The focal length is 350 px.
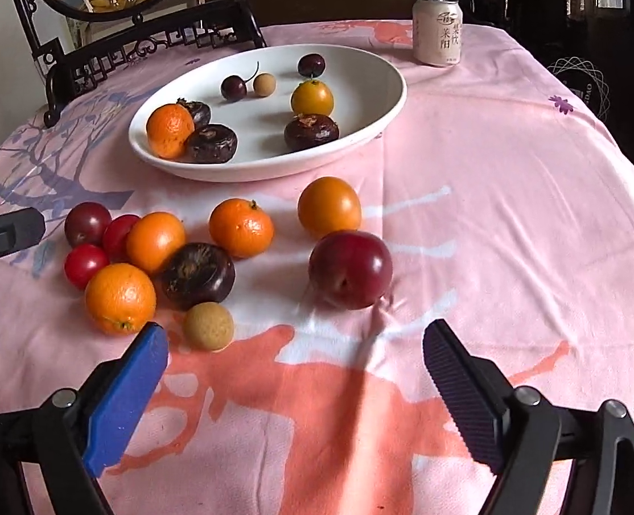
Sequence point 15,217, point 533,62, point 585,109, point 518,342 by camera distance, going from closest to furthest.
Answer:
point 15,217, point 518,342, point 585,109, point 533,62

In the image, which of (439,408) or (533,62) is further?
(533,62)

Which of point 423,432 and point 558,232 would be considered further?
point 558,232

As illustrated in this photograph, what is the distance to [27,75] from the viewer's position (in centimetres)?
91.8

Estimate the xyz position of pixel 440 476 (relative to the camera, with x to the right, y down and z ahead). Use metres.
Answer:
(0.052, 0.092, 0.119)

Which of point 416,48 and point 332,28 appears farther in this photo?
point 332,28

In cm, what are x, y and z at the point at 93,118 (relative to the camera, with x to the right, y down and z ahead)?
(-31.2, -19.0, 38.9)

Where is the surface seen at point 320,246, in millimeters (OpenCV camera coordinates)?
(2, -5, 170)

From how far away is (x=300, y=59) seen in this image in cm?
34.5

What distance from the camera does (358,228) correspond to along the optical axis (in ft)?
0.659

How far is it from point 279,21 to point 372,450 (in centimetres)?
127.4

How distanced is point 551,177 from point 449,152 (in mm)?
88

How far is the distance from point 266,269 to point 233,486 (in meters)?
0.120

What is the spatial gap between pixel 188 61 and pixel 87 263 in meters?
0.456

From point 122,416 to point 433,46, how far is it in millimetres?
458

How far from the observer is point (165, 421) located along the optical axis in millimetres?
144

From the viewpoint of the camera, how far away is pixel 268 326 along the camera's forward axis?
0.178 m

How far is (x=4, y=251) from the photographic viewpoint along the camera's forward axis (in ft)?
0.355

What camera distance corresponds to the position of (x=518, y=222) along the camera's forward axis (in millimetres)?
202

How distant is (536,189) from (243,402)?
236 mm

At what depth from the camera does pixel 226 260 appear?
0.614 ft

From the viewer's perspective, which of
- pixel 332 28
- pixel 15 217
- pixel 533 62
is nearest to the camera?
pixel 15 217

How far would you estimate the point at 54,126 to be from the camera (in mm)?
421
